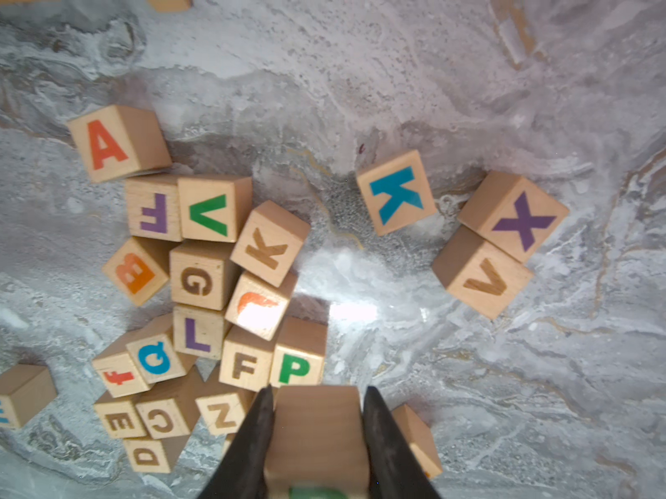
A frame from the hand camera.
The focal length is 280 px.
Out of the point at (443, 35) and the green-printed block seen at (317, 431), the one further from the camera is the point at (443, 35).
